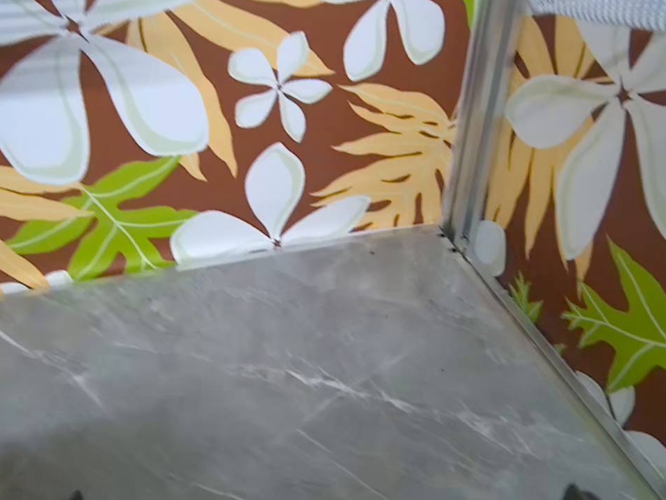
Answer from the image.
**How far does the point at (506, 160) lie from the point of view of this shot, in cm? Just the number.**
51.0

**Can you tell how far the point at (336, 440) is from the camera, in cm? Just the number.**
33.7

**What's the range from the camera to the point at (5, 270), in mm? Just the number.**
467

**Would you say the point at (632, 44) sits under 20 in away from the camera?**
yes

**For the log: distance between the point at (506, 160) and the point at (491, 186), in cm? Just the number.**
4.2

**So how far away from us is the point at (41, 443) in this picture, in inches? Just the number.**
12.8

